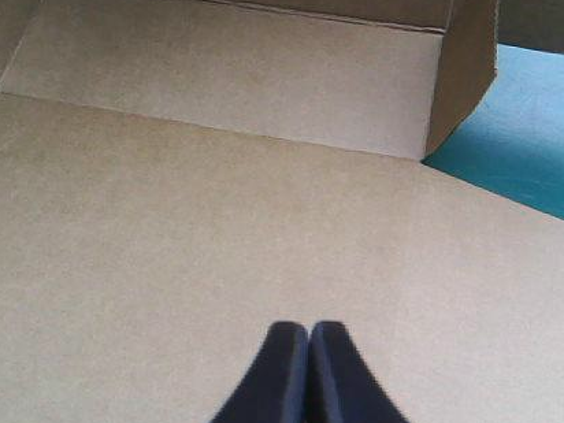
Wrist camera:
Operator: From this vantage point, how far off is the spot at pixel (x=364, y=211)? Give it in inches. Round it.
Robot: 15 in
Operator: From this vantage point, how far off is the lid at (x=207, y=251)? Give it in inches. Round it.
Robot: 14 in
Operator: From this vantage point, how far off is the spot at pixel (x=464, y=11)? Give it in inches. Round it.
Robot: 16 in
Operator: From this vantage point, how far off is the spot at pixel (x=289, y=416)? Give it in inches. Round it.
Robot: 3 in
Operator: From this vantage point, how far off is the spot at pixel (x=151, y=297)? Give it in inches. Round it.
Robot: 13 in
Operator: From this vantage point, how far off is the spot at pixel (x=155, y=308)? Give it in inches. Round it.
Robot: 13 in
